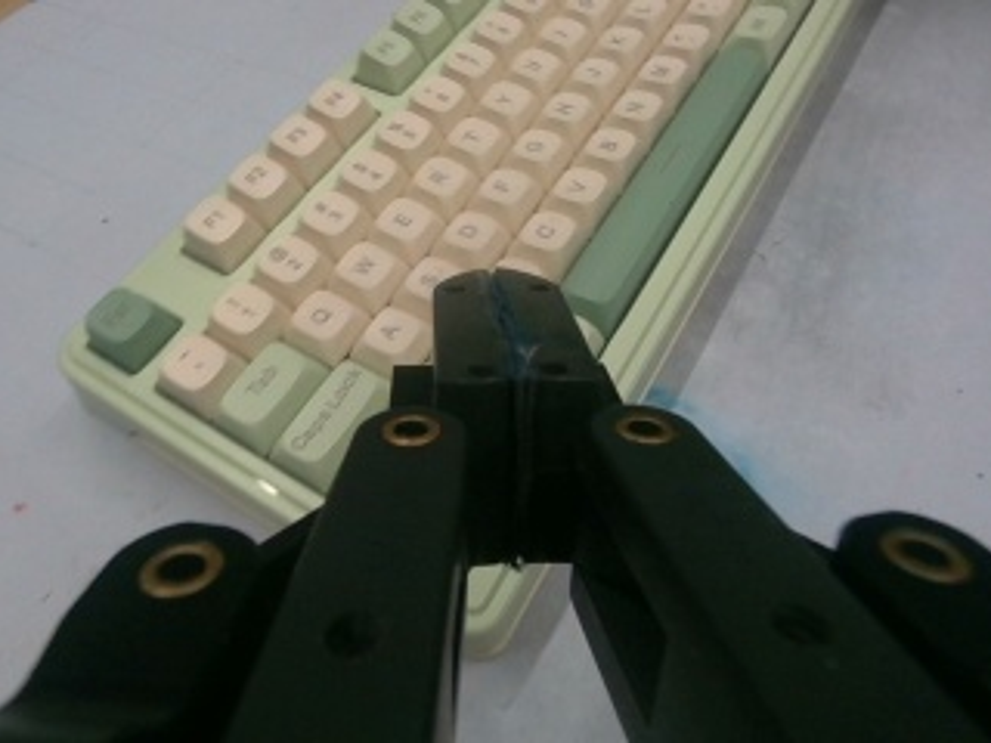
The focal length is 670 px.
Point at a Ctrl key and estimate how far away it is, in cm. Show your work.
Pixel: (134, 326)
Endpoints: (96, 308), (157, 349)
Size in pixels = sqrt((157 - 96)^2 + (349 - 308)^2) = 73 px
Actual size: about 1.9 cm
Depth = focal length * actual size / size in pixels = 670 * 1.9 / 73 = 17.4 cm
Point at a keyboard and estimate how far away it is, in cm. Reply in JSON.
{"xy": [540, 137], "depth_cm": 20.1}
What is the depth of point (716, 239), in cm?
18.8
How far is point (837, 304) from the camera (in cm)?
19.2
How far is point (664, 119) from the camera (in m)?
0.206
